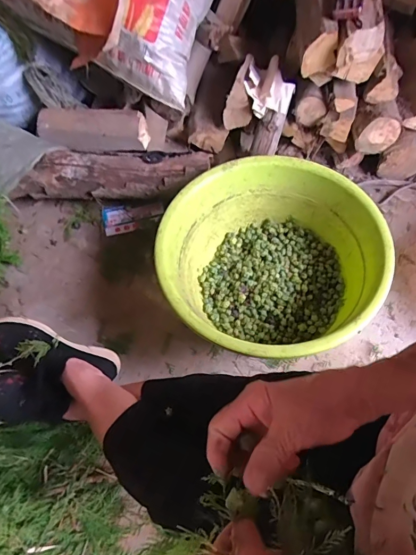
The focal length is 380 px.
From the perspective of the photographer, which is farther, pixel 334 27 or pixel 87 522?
pixel 334 27

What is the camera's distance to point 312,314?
82.0cm

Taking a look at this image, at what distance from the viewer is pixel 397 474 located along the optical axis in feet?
0.999

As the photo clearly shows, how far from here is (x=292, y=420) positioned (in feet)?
0.830

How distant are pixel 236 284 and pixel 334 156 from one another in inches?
18.26

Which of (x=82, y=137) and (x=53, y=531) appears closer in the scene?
(x=53, y=531)

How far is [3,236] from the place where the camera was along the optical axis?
3.213ft

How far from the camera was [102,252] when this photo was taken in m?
0.989

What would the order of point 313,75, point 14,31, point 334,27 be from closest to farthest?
point 334,27
point 313,75
point 14,31

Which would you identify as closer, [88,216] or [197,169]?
[197,169]

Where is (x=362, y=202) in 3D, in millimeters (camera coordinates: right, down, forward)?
(320, -151, 769)

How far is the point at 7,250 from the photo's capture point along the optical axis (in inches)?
40.40

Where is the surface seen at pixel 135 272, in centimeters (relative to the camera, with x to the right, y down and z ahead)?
(-17.2, -0.5, 95.5)

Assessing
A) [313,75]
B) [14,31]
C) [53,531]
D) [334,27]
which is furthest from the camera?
[14,31]

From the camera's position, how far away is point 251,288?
0.861 metres

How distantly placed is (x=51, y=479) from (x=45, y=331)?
27.9 centimetres

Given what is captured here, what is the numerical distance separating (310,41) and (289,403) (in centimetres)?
77.4

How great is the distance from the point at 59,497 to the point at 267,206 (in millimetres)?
759

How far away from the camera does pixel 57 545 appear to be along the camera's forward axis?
2.121 feet

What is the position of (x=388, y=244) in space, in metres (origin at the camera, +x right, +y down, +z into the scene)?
(0.356, -0.063, 0.718)

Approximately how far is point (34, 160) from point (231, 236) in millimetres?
483

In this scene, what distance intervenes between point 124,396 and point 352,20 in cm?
79.9

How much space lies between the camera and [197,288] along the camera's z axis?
0.898m
